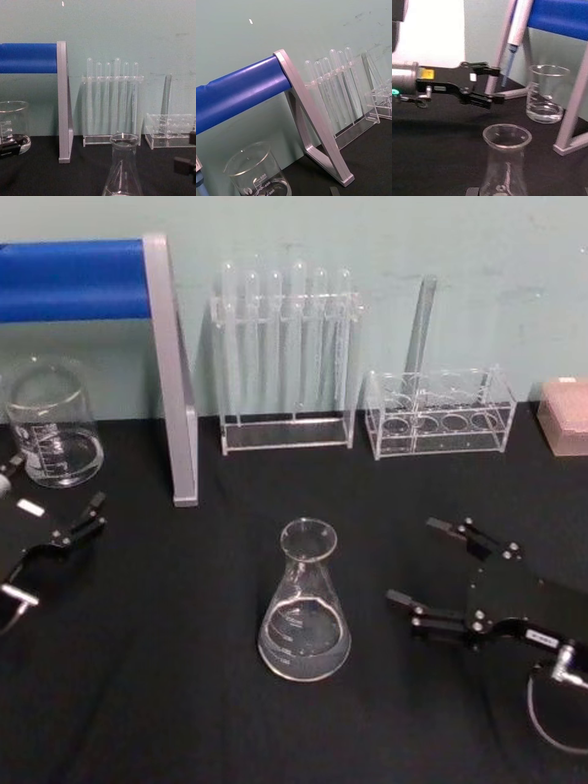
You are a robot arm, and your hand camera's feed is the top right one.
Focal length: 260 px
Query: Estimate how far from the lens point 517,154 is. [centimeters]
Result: Approximately 23.2 centimetres.
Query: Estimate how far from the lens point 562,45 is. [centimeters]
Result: Approximately 64.3 centimetres.
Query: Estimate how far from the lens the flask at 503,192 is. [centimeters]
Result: Approximately 23.3 centimetres.
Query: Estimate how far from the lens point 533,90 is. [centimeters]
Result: Approximately 57.3 centimetres.
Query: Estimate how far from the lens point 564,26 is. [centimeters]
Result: Approximately 48.7 centimetres.
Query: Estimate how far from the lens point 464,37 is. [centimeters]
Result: Approximately 117.7 centimetres.
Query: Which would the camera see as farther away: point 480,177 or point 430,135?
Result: Point 430,135.
